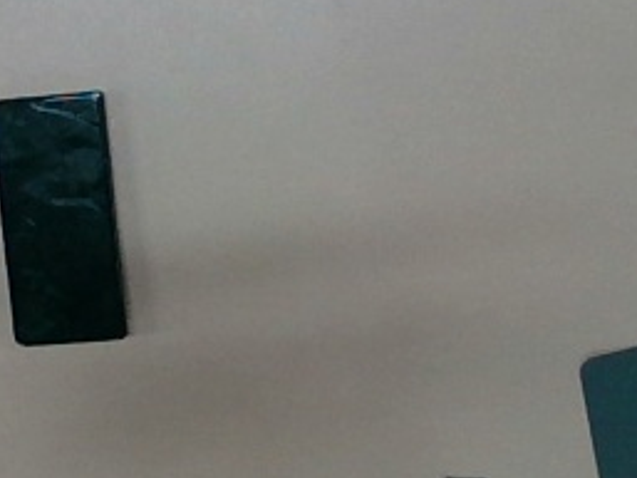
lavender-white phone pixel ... no lavender-white phone visible
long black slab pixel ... (x=58, y=216)
